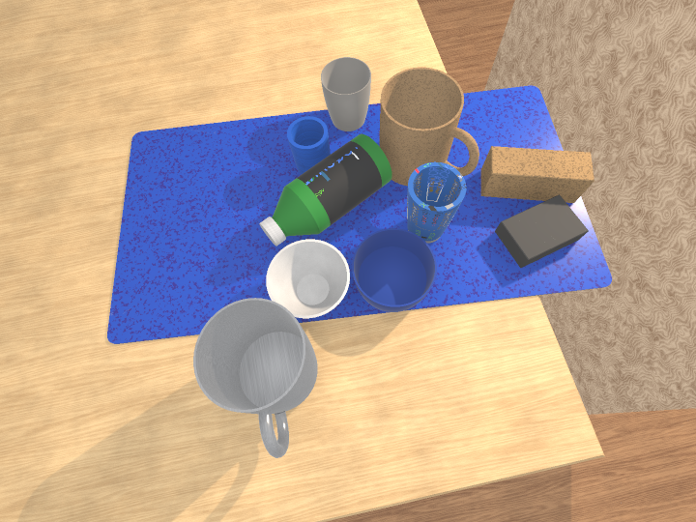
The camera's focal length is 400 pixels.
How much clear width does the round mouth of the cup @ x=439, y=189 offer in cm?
4.5 cm.
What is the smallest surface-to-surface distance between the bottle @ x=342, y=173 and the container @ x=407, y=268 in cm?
4.1 cm.
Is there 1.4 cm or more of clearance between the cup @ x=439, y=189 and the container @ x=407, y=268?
No.
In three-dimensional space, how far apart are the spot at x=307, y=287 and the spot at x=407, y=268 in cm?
11.0 cm.
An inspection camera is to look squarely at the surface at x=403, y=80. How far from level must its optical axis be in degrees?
0°.
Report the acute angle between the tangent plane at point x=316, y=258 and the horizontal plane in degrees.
59°.
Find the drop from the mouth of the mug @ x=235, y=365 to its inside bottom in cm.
10.3 cm.
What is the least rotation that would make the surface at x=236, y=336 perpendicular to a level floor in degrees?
2°.
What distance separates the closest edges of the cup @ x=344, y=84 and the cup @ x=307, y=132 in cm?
3.0 cm.
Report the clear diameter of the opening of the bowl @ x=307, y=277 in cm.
7.8 cm.
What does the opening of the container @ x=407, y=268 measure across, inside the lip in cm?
8.1 cm.
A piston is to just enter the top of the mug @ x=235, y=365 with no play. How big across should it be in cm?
8.4 cm.
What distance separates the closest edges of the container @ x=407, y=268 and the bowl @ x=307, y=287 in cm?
0.4 cm.
